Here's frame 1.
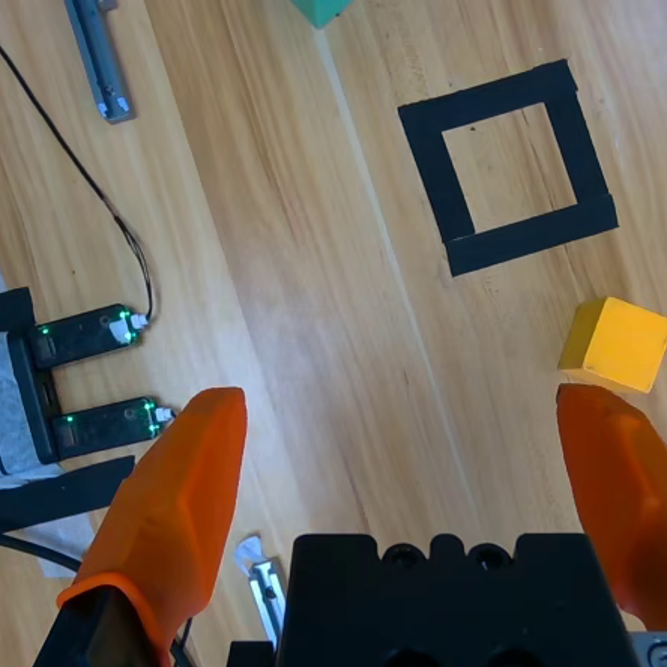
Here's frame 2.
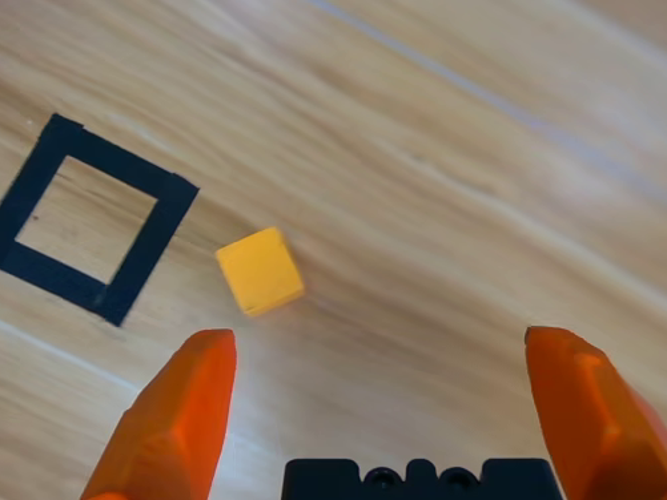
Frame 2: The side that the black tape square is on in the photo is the left.
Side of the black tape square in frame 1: right.
